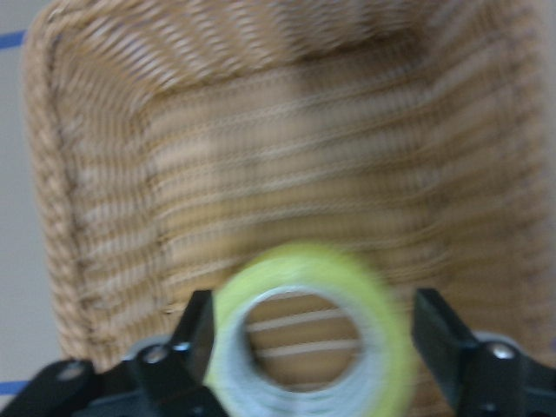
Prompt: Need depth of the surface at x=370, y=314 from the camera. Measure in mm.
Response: 223 mm.

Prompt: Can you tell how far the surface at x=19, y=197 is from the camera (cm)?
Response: 28.8 cm.

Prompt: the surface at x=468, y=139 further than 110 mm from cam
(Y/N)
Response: Y.

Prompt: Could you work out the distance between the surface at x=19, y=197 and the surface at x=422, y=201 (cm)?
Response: 28.0 cm.

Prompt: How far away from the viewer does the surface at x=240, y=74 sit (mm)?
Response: 261 mm.

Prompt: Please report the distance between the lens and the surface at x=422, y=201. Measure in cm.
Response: 25.4 cm.

